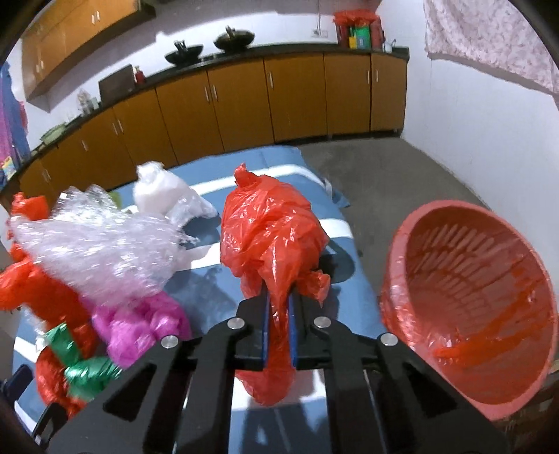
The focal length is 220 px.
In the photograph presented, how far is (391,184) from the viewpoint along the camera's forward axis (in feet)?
3.631

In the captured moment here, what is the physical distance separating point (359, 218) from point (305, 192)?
75.0cm

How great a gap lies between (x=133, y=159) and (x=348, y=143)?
66.54 inches

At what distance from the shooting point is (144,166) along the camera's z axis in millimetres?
196

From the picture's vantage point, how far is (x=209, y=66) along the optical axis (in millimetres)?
1046

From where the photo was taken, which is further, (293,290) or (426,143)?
(426,143)

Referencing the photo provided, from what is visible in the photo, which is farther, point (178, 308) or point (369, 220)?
point (369, 220)

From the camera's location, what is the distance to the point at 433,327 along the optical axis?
28.6 cm

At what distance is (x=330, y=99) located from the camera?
1322mm

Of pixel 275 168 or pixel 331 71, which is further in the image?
pixel 331 71

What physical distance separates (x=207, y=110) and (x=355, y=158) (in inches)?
41.86

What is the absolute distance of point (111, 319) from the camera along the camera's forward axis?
0.097 meters

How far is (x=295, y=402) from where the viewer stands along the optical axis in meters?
0.102

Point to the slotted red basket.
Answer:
(489, 279)

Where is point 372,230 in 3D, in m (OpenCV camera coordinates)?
(0.401, 0.008, 0.874)

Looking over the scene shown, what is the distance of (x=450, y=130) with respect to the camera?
1.018 m

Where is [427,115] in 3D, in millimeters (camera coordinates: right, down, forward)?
(1113, -852, 1177)

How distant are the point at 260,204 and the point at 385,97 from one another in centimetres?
179.2
